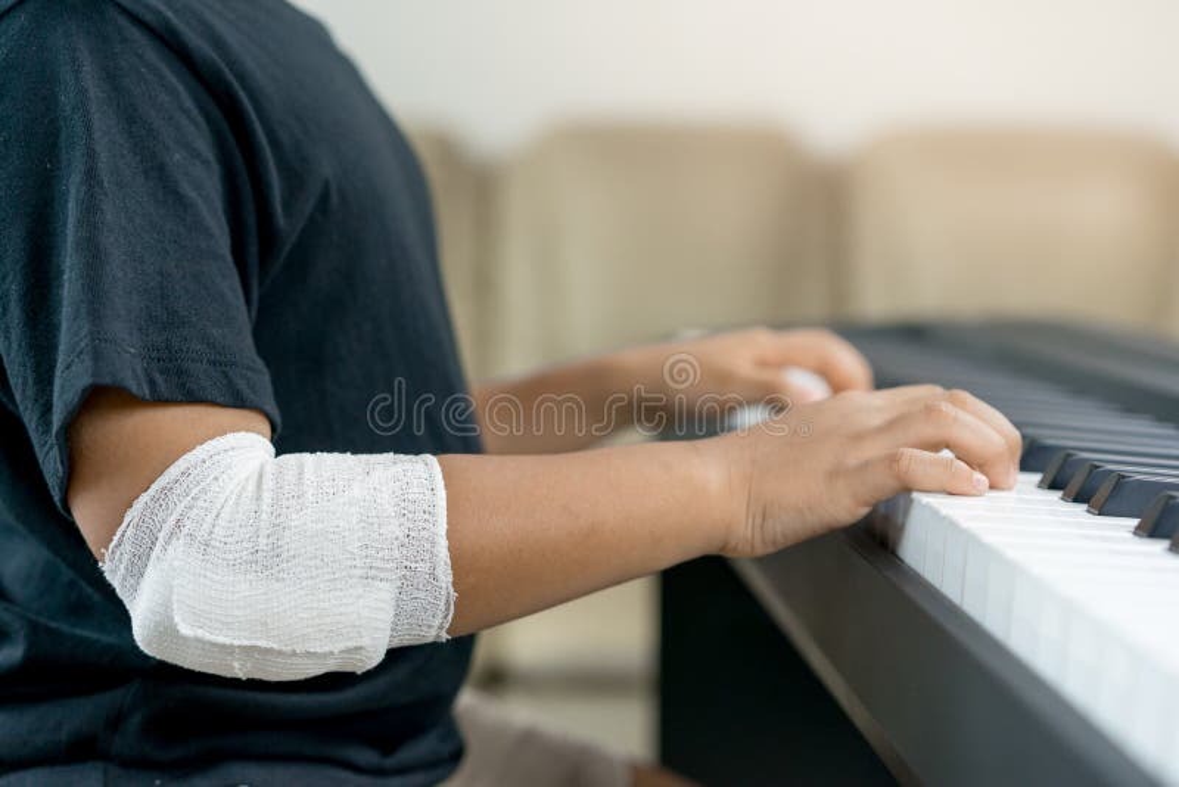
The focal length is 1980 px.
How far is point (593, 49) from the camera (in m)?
2.686
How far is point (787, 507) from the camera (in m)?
1.111
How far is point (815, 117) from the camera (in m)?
2.732
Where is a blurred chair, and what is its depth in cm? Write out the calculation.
Position in the image: (652, 238)
Edge pixels: (495, 264), (823, 208)
Size in the image = √((823 - 495)² + (264 - 208)²) = 333 px
True size ≈ 43.0 cm
Distance from the camera = focal length × true size / size in the image = 1980 × 43.0 / 333 = 255.7 cm
